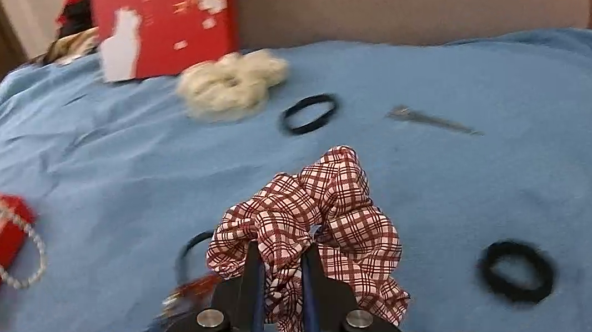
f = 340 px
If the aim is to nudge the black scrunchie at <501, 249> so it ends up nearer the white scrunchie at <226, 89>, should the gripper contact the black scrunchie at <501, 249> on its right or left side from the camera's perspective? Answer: Right.
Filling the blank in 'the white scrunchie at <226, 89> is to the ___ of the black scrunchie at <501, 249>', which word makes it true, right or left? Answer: Left.
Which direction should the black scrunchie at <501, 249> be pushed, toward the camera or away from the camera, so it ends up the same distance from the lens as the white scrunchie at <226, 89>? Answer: Away from the camera.
